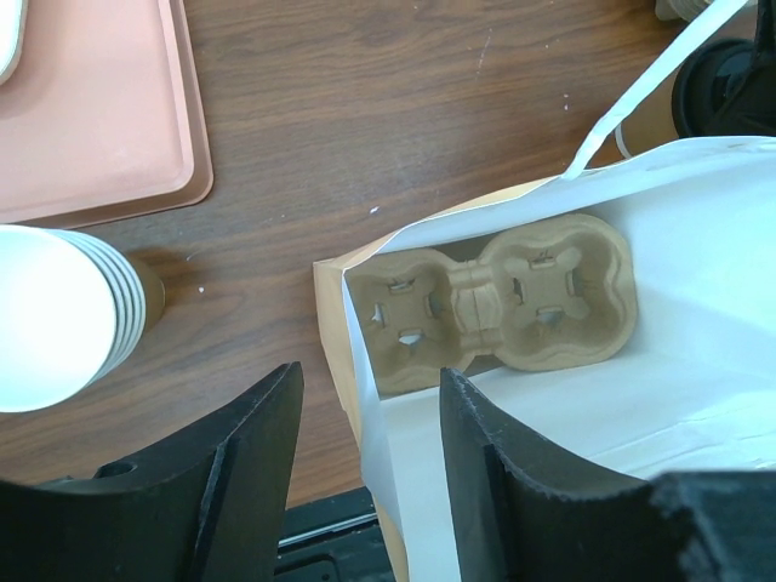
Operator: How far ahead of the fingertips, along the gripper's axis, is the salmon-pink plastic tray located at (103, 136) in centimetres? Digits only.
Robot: 22.4
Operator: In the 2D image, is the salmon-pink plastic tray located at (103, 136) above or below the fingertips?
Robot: above
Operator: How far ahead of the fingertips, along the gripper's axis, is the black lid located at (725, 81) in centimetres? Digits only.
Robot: 23.0
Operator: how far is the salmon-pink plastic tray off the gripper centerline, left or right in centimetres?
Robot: 19.7 to the left
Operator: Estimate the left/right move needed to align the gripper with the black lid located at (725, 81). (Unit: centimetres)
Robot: 22.9 to the right
